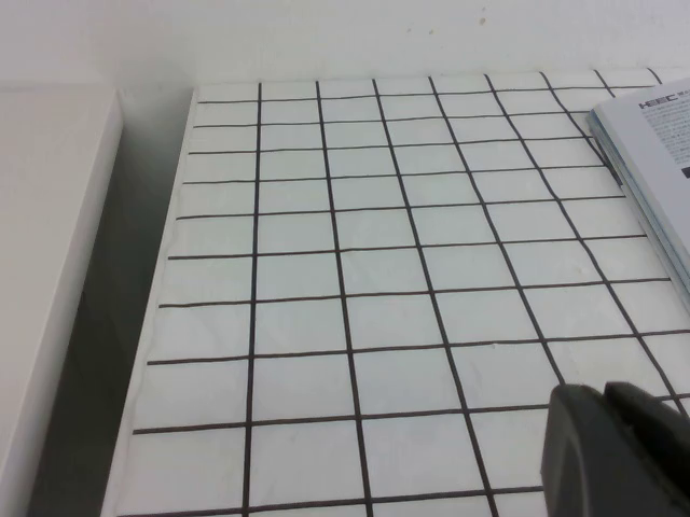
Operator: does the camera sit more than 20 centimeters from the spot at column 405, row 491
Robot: Yep
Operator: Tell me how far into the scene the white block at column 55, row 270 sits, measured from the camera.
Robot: 40.4 centimeters
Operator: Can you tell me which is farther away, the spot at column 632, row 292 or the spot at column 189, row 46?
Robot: The spot at column 189, row 46
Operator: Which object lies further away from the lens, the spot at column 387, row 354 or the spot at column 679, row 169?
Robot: The spot at column 679, row 169
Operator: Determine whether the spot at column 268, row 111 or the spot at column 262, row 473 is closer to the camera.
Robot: The spot at column 262, row 473
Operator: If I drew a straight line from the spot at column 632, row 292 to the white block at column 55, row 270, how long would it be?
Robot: 35.1 centimeters
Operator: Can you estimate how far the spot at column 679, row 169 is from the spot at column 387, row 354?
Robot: 27.1 centimeters
